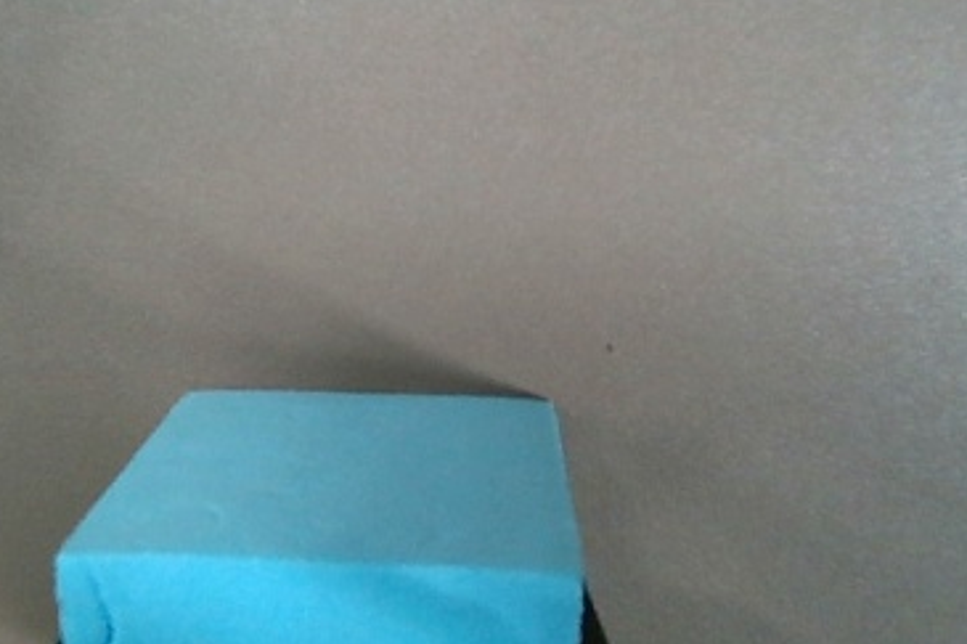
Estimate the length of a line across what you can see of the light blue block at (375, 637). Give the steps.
True span ~ 5.9 cm
Edge pixels: (64, 637), (576, 637)
Span in the image = 576 - 64 = 512 px
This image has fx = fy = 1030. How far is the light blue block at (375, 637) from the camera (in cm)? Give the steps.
Depth = focal length * true span / span in the image = 1030 * 5.9 / 512 = 11.9 cm
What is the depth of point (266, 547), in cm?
11.9
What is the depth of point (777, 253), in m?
0.164
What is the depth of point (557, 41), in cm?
16.1
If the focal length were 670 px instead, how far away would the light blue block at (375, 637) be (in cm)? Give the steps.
Depth = focal length * true span / span in the image = 670 * 5.9 / 512 = 7.7 cm
